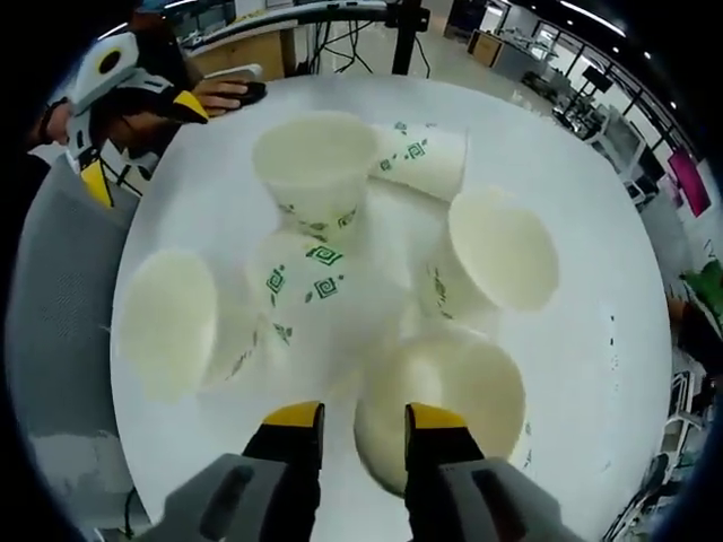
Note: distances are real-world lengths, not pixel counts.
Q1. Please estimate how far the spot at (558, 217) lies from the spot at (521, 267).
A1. approximately 235 mm

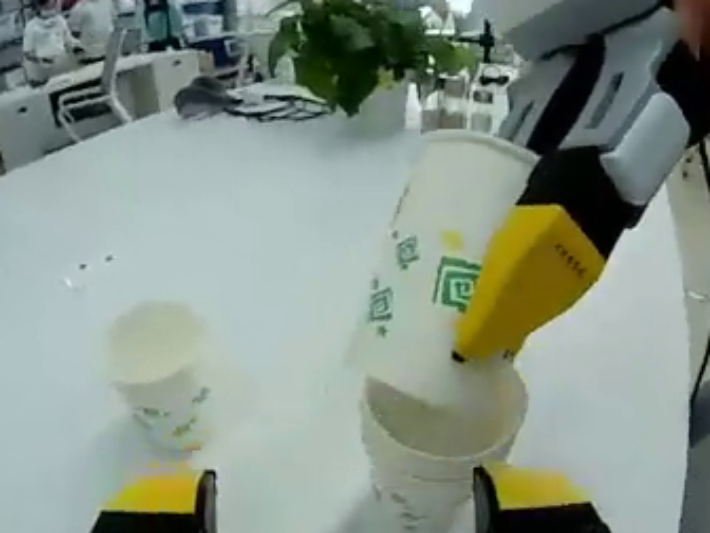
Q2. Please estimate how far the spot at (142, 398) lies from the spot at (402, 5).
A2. approximately 754 mm

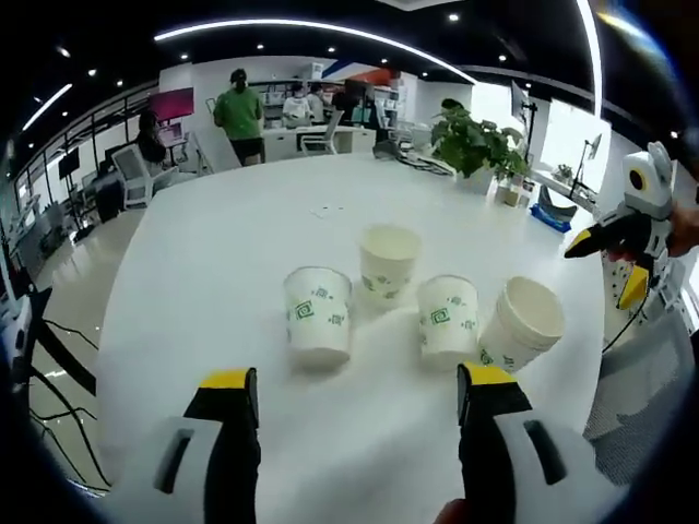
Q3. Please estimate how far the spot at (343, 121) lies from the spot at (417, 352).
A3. approximately 4337 mm

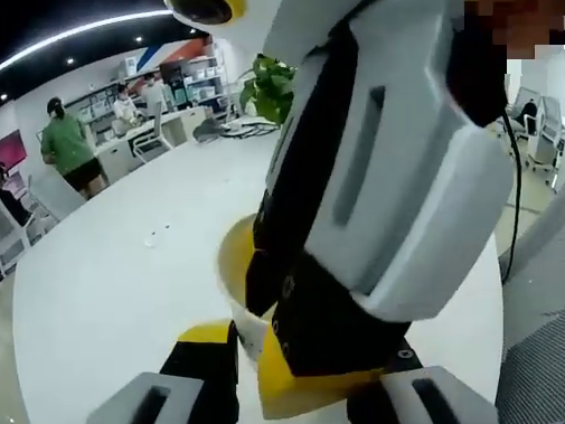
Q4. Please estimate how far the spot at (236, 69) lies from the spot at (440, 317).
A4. approximately 6505 mm

